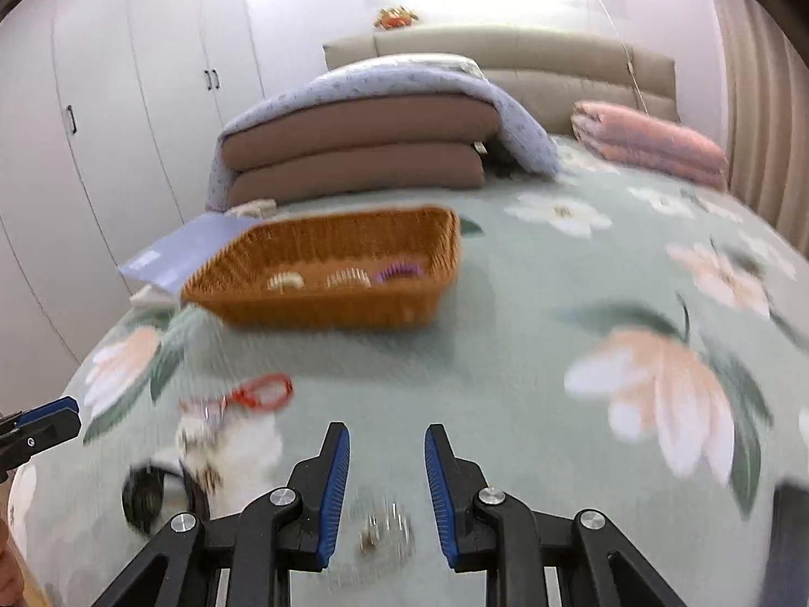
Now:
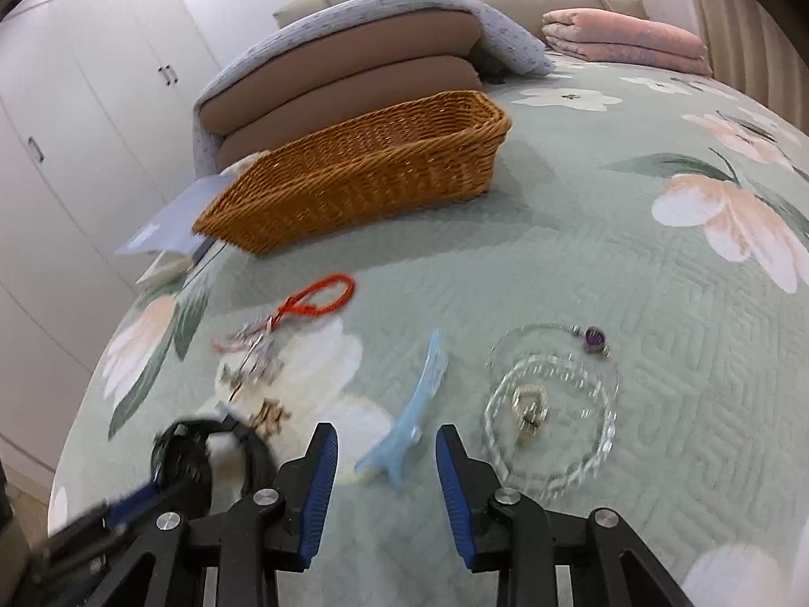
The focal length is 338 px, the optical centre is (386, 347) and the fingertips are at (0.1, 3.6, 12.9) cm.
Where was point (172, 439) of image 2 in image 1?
[143, 475]
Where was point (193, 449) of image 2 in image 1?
[154, 484]
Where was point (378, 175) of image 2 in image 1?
[334, 305]
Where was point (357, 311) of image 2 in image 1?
[287, 415]
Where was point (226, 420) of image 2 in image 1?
[181, 471]
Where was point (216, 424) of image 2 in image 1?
[174, 472]
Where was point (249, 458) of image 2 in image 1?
[192, 506]
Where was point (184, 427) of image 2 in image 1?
[151, 468]
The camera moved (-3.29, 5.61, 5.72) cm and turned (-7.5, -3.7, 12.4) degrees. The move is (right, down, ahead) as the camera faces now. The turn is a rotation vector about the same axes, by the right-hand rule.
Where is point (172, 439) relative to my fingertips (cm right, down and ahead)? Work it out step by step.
In image 1: (143, 475)
Lens distortion: too large to triangulate
Estimated depth ≈ 13.8 cm
Right of the camera ≈ -10.6 cm
Down from the camera ≈ 4.5 cm
Offset = (right, down, depth) - fingertips = (-10.6, 4.5, 13.8) - (0.1, 3.6, 12.9) = (-10.7, 0.9, 0.9) cm
If I closed now, would that point be between the fingertips? no
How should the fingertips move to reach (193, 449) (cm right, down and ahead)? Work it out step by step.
In image 1: (154, 484)
Lens distortion: too large to triangulate
Estimated depth ≈ 14.2 cm
Right of the camera ≈ -9.6 cm
Down from the camera ≈ 5.1 cm
Offset = (right, down, depth) - fingertips = (-9.6, 5.1, 14.2) - (0.1, 3.6, 12.9) = (-9.7, 1.5, 1.3) cm
If I closed now, would that point be between the fingertips? no
